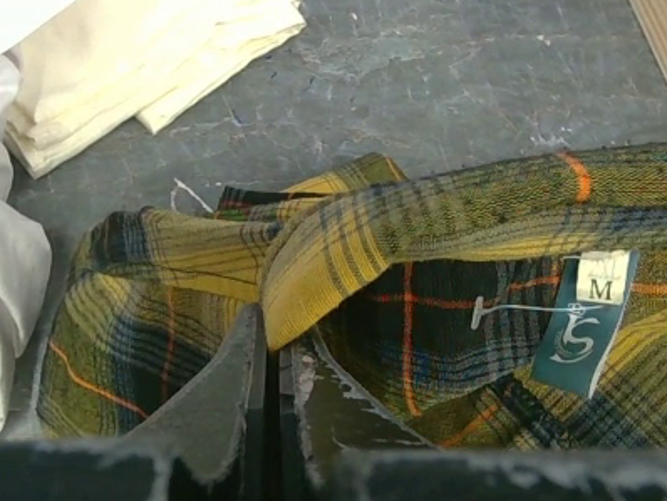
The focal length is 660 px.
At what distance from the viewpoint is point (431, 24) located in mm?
504

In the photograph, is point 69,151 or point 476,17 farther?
point 476,17

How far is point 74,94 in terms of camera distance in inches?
15.06

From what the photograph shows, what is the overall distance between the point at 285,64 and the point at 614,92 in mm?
281

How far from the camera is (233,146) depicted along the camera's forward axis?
1.402ft

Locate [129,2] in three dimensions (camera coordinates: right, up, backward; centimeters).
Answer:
(-13.1, 16.0, -40.9)

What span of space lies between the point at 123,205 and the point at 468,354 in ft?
0.938

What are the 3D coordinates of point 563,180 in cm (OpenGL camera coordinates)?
(4.0, 1.2, -11.7)

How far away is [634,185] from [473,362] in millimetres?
66

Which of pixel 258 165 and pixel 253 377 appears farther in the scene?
pixel 258 165

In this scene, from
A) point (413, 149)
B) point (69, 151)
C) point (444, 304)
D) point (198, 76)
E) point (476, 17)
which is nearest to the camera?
point (444, 304)

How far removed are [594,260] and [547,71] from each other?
1.388 ft

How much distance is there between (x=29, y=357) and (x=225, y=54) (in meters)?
0.224

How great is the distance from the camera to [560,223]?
12.5 centimetres

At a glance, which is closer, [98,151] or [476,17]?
[98,151]

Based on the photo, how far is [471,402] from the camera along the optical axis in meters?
0.188

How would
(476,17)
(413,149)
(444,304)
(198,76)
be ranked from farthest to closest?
(476,17) > (413,149) > (198,76) > (444,304)

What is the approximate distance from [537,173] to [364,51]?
384mm

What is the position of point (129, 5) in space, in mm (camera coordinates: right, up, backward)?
(-131, 158, -408)

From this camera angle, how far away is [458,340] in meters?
0.164

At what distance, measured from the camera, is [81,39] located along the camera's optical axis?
1.285 ft

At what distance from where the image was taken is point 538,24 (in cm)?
54.0

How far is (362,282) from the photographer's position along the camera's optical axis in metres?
0.117
